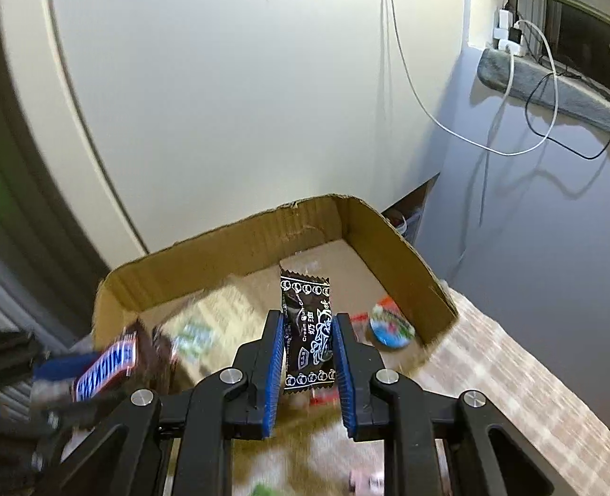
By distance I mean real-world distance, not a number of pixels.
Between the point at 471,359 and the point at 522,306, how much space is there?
562 millimetres

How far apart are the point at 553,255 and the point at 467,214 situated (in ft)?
0.804

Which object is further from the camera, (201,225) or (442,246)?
(442,246)

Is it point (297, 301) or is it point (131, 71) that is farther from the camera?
point (131, 71)

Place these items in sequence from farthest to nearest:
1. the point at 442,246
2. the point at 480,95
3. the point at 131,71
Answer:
the point at 442,246 → the point at 480,95 → the point at 131,71

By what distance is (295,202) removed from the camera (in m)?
0.274

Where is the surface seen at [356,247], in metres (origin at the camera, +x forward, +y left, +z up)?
(0.302, -0.054, 0.001)

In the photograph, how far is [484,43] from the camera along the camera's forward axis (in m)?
0.442

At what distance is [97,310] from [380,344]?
23.9 centimetres

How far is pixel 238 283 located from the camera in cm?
24.2

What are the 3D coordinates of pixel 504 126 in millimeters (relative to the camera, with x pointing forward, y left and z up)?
(447, -401, 245)

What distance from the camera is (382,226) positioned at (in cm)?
25.0

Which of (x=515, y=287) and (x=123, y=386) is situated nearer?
(x=123, y=386)

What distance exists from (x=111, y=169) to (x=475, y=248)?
760 mm

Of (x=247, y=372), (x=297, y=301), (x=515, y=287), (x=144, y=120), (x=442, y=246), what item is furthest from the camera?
(x=442, y=246)

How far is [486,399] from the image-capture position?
0.063 metres

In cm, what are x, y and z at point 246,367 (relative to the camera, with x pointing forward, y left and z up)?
(8.2, 1.8, -3.6)

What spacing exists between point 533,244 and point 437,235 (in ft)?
0.942

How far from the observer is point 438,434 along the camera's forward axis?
2.47 inches

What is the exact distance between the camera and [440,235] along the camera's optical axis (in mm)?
739

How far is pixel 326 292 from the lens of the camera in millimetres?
127

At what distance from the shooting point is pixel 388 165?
0.477m

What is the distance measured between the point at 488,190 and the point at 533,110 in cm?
22.4
